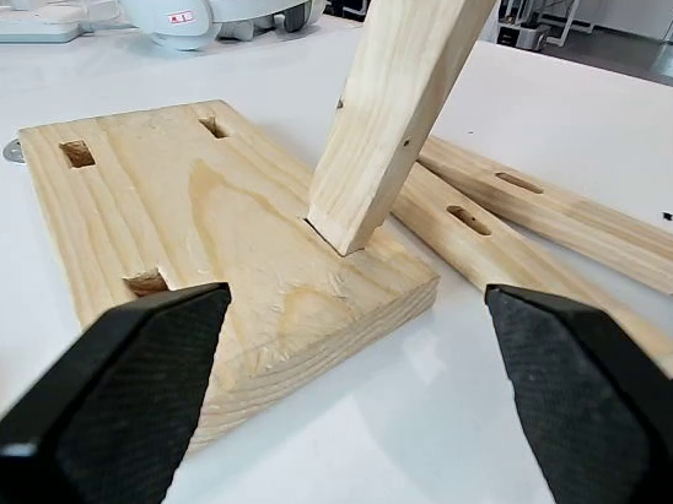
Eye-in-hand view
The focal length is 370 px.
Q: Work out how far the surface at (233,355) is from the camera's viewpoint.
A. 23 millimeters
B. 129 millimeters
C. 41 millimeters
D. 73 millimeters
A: B. 129 millimeters
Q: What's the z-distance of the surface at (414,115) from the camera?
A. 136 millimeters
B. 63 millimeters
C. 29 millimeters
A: A. 136 millimeters
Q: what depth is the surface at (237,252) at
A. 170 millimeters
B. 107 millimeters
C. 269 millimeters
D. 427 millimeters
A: A. 170 millimeters
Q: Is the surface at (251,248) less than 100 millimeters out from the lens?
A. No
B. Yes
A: A. No
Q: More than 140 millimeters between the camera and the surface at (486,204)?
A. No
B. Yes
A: B. Yes
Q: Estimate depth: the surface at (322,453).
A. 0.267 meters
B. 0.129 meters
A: B. 0.129 meters
